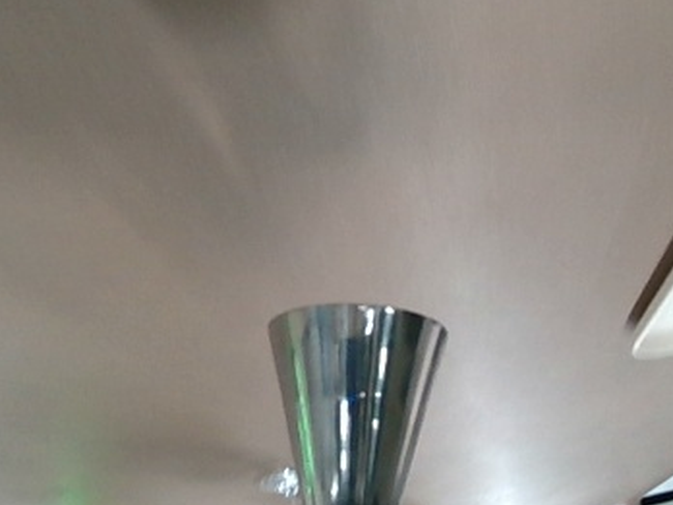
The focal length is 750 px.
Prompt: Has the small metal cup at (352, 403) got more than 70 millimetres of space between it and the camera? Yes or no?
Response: yes

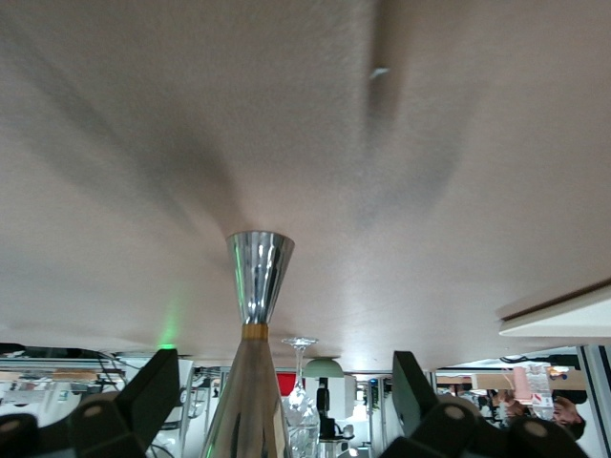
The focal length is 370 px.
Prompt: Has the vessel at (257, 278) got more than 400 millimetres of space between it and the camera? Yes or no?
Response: no

